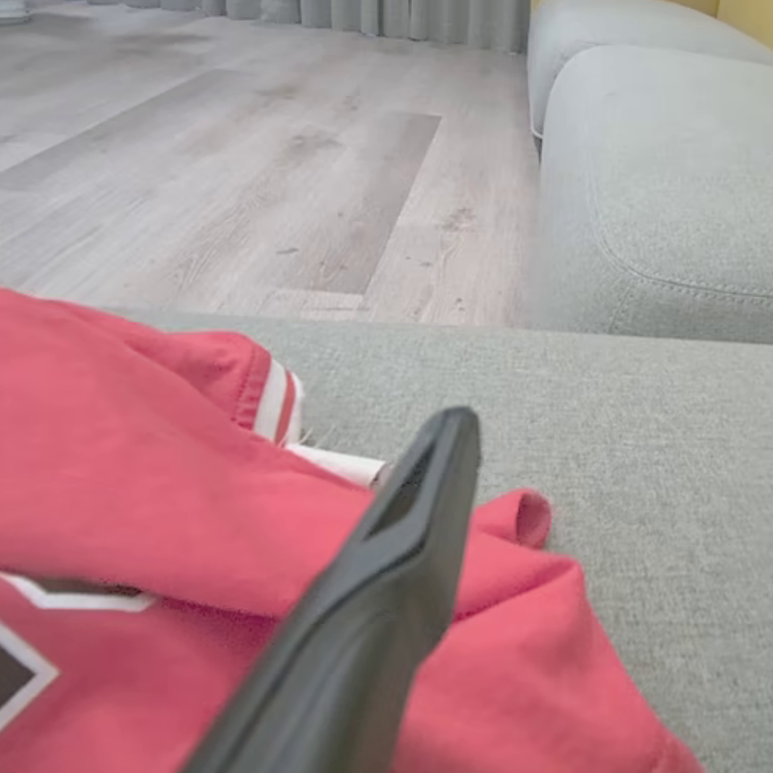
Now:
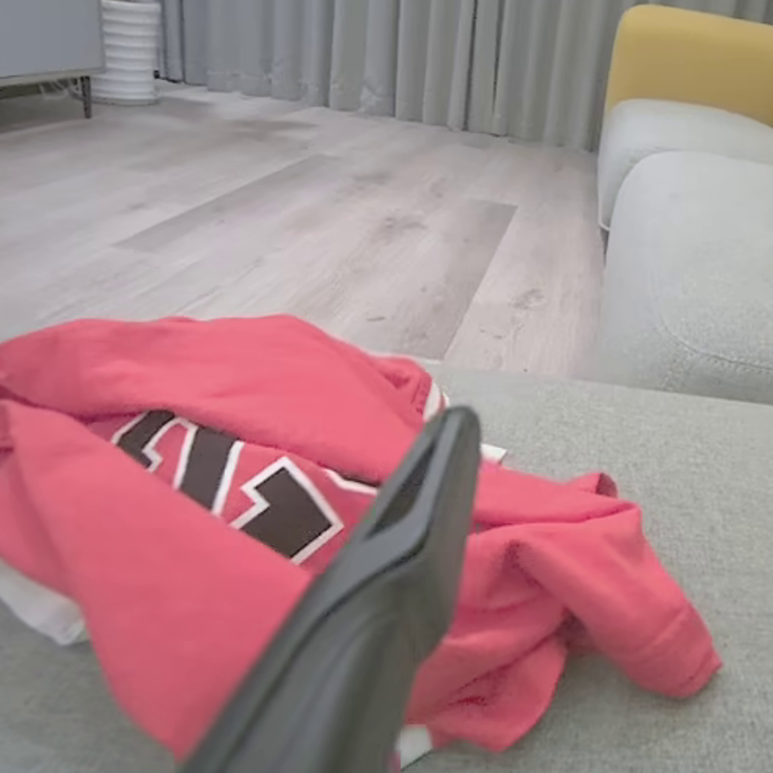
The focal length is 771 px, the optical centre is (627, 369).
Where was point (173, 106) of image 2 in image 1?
[48, 23]
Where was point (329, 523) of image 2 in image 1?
[27, 674]
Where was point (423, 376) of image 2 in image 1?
[257, 356]
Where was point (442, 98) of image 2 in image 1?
[352, 0]
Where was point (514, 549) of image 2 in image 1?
hidden
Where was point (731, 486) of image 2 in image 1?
[709, 478]
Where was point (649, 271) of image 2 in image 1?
[587, 181]
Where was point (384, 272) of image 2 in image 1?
[294, 198]
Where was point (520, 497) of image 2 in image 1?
hidden
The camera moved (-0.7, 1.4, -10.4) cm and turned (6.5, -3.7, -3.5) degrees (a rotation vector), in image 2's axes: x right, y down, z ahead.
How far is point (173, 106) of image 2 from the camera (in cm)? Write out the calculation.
Same point in image 1: (48, 23)
Lens distortion: too large to triangulate
Depth ≈ 284.4 cm
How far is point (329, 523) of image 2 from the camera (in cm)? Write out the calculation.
Same point in image 1: (27, 674)
Lens distortion: too large to triangulate
Depth ≈ 23.0 cm
